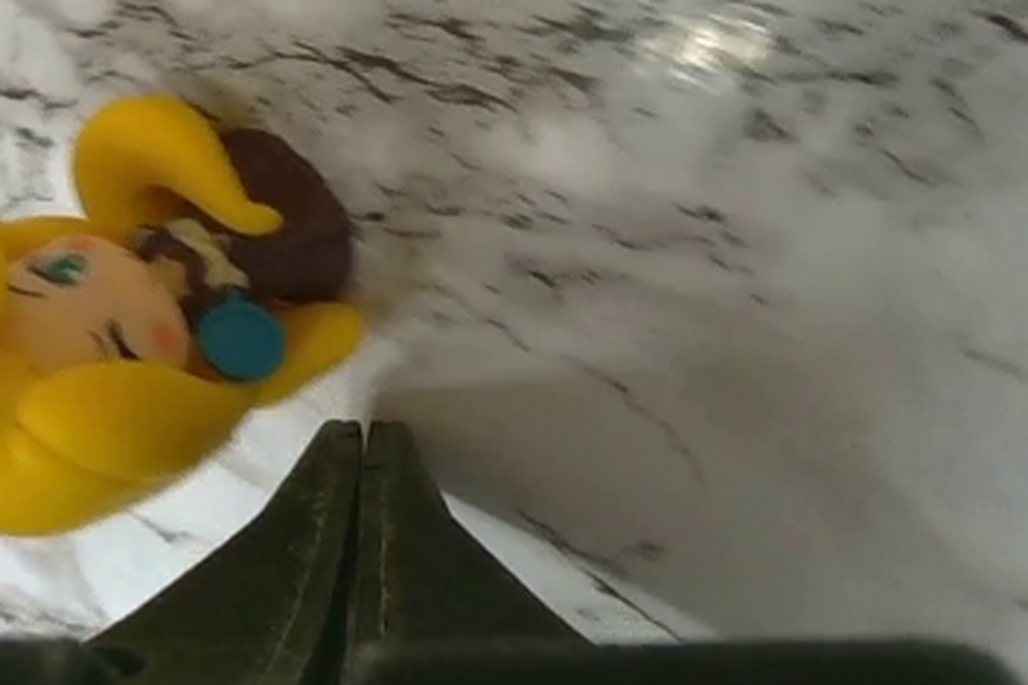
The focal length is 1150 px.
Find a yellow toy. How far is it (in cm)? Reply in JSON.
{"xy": [59, 365], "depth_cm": 11.0}
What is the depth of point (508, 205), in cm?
12.4
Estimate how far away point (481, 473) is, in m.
0.145
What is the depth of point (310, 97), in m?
0.133
